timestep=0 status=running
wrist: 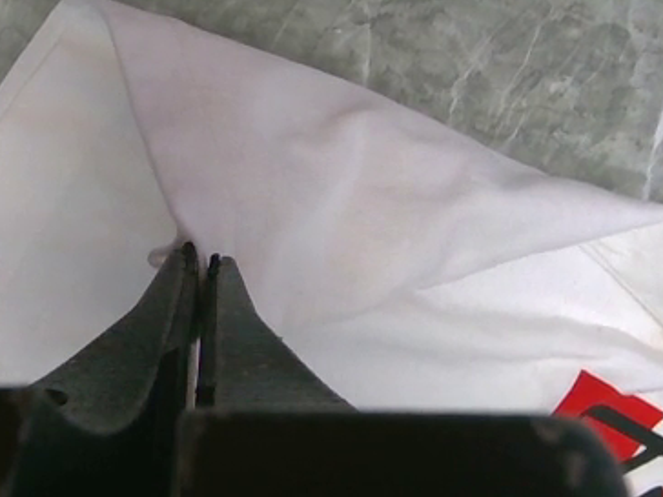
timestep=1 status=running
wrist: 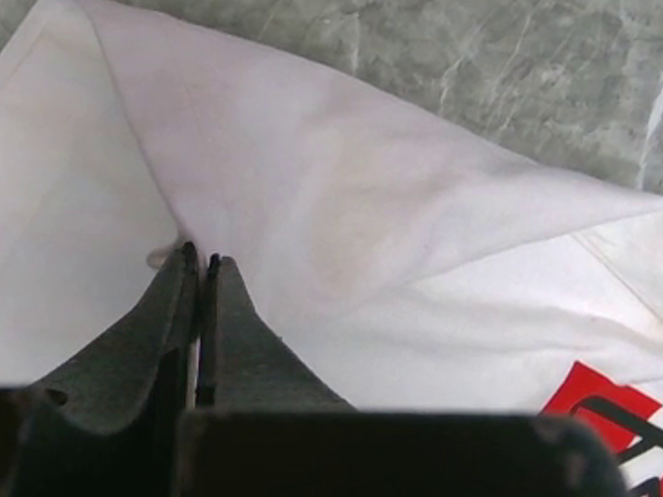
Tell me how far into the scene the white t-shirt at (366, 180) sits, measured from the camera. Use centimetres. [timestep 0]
22.4 centimeters
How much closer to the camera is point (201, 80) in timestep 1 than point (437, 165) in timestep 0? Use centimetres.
3.5 centimeters
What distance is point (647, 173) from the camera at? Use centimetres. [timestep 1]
28.2 centimeters
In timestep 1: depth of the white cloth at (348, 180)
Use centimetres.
22.1 centimeters
